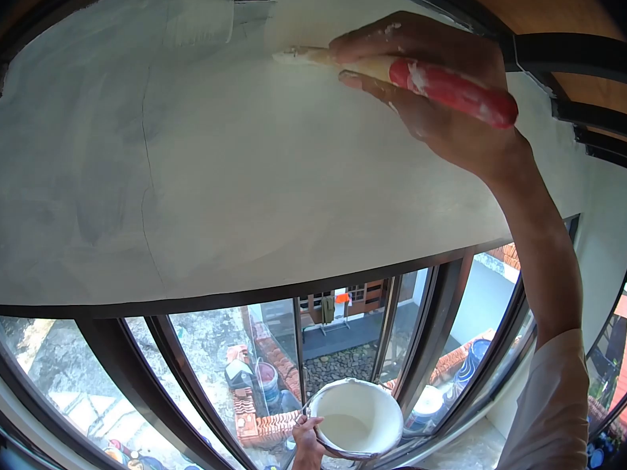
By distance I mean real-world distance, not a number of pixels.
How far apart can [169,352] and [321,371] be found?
23.542 feet

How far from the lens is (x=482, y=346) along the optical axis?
1587 millimetres

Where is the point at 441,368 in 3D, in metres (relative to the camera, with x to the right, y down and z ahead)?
(1.631, 1.680, 2.453)

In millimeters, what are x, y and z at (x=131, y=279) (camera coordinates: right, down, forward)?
(-213, 52, 225)

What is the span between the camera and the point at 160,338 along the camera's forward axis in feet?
1.316

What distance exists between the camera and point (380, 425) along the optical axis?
49.9cm

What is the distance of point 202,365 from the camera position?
270.7cm

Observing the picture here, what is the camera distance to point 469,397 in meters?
1.116

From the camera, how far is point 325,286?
0.364m

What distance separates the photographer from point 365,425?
0.534 metres

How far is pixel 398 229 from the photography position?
0.308m

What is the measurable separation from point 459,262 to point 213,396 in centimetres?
295.7

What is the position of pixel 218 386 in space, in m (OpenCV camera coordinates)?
(-1.134, 1.826, 2.378)

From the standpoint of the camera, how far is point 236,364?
2.282m

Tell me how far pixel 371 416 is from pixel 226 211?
0.664 meters
